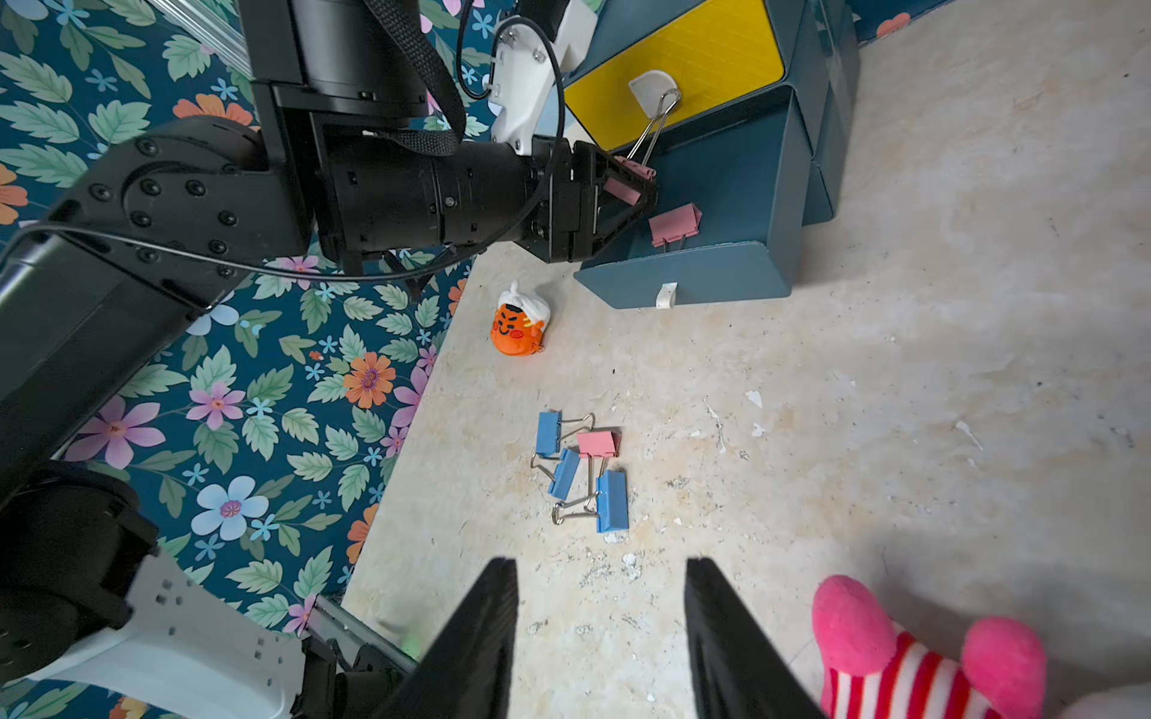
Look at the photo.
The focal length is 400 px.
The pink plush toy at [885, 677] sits 19.4 cm from the camera.
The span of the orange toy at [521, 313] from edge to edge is 7.7 cm.
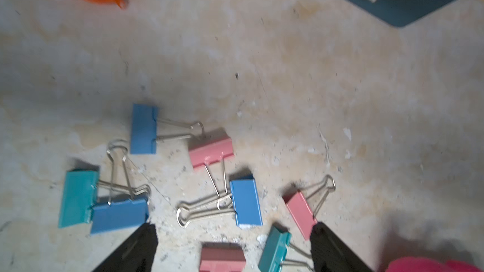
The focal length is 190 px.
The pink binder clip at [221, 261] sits 20.9 cm from the camera.
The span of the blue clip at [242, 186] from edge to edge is 3.0 cm.
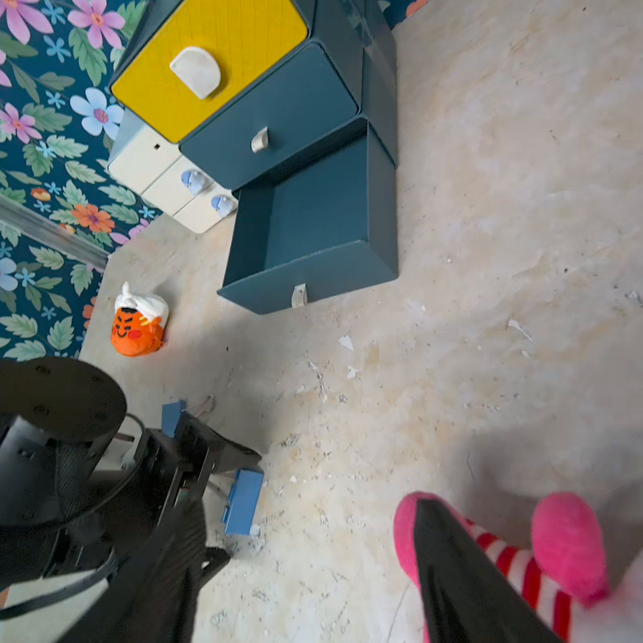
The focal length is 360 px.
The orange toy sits 53.3 cm from the camera.
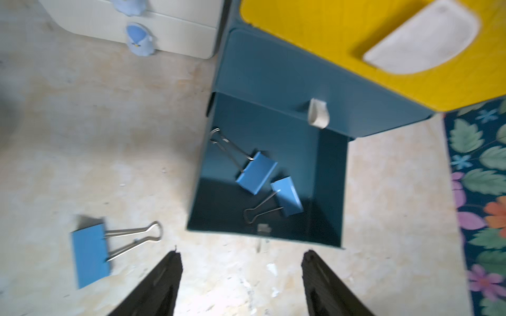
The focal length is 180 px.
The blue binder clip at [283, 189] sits 25.9 cm from the camera.
